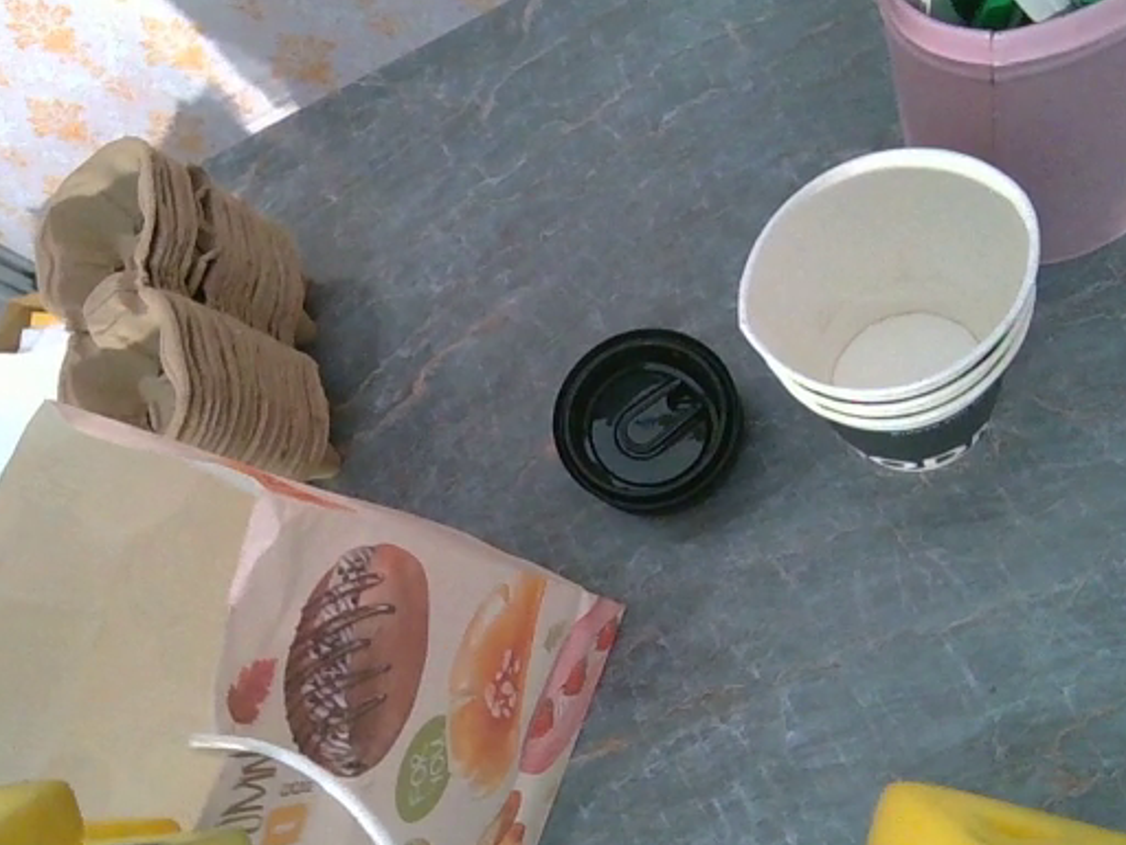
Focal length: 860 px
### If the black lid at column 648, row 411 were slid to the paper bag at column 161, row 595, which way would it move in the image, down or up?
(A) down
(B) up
A

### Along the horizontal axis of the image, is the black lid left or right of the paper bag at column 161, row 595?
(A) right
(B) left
A

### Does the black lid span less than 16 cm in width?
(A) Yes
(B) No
A

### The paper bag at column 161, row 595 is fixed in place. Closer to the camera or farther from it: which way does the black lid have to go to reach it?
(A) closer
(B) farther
A

